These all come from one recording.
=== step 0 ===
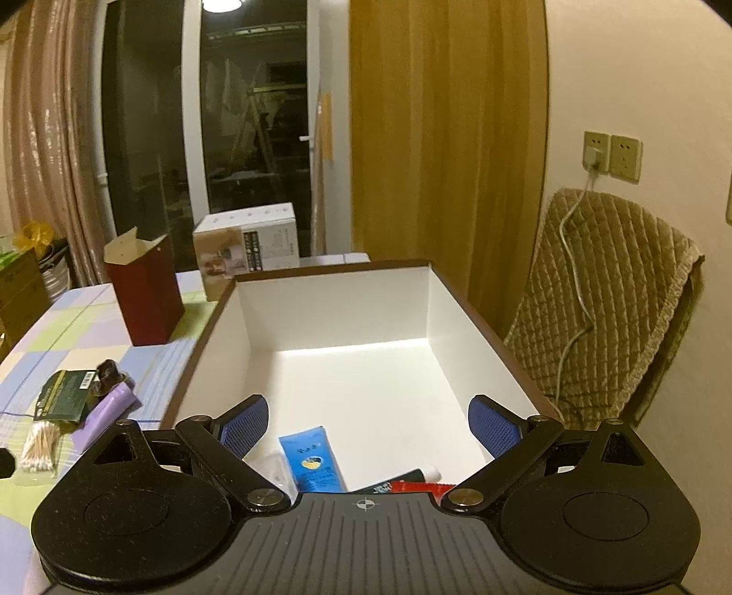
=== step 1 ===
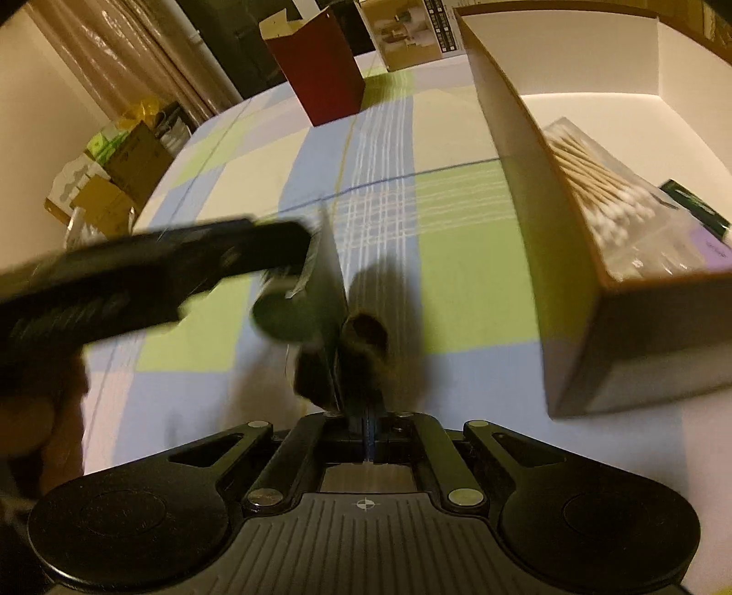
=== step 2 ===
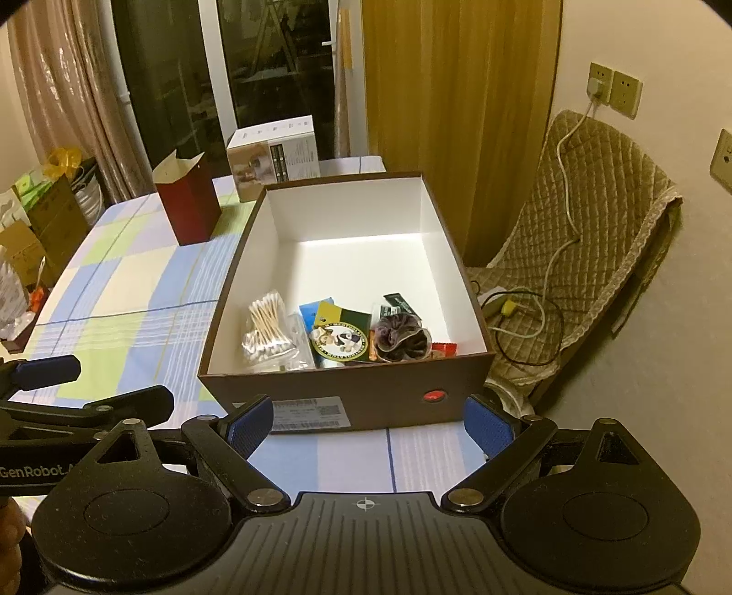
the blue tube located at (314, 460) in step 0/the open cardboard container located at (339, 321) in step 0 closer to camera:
blue tube
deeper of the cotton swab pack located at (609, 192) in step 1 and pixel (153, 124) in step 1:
pixel (153, 124) in step 1
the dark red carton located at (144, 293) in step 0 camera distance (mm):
429
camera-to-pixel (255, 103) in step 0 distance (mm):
1458
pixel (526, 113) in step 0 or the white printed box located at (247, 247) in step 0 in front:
white printed box located at (247, 247) in step 0
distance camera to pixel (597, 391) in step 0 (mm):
552
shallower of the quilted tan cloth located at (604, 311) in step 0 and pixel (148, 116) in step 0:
quilted tan cloth located at (604, 311) in step 0
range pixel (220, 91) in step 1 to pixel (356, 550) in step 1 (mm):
1935
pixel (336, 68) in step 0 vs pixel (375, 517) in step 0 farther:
pixel (336, 68) in step 0
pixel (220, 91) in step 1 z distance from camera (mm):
1370
